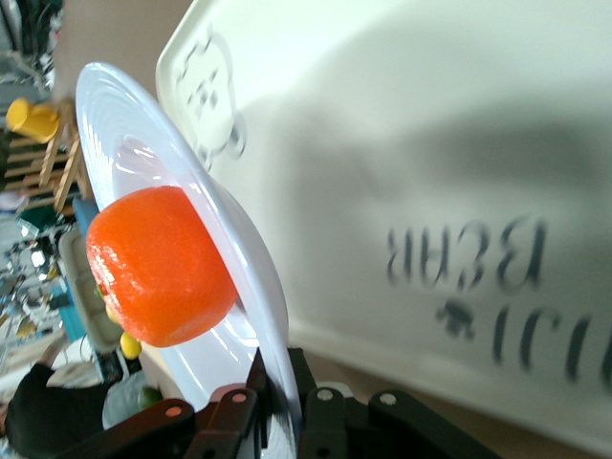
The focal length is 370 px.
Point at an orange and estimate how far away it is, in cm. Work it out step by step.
Position in the image: (158, 267)
Opposite edges: (122, 198), (192, 338)
Apparent span = √((192 − 122)² + (338 − 198)²) = 157 px
Physical span ≈ 6.9 cm
Distance from the camera = focal length × physical span ÷ apparent span = 370 × 6.9 ÷ 157 = 16.3 cm
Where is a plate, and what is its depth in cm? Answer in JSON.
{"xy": [135, 150], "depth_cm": 18.3}
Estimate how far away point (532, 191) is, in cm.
14.1
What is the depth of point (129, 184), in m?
0.211
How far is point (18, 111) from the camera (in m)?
0.795
